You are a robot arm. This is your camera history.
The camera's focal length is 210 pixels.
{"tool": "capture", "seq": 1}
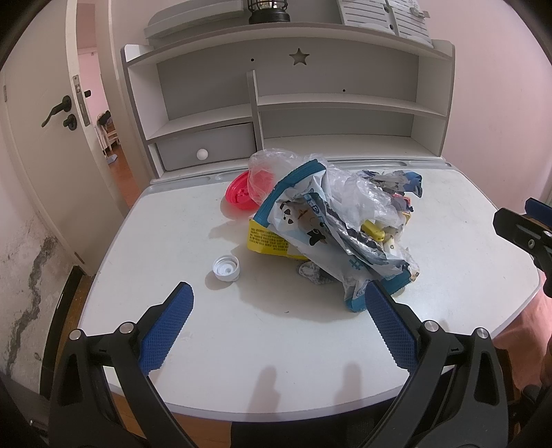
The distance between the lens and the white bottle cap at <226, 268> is 231 millimeters.
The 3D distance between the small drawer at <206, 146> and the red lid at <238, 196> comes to 175 millimeters.
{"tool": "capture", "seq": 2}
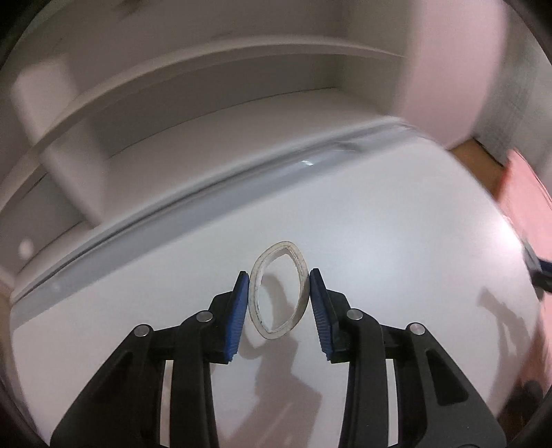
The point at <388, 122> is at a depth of 301 millimeters.
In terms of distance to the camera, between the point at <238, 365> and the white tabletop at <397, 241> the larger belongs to the white tabletop at <397, 241>.
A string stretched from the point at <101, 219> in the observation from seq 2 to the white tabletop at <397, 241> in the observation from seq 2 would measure 316 millimeters.
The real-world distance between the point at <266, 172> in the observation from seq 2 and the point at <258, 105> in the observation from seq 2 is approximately 173 millimeters.
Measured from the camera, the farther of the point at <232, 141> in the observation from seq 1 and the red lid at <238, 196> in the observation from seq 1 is the point at <232, 141> in the observation from seq 1.
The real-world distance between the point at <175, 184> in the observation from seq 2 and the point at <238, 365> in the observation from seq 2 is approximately 188 millimeters.
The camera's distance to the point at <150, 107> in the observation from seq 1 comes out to 375 millimeters.
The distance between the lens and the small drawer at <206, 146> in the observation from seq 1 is 420 millimeters.
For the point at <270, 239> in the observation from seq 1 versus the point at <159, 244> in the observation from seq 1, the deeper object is the point at <159, 244> in the observation from seq 1.
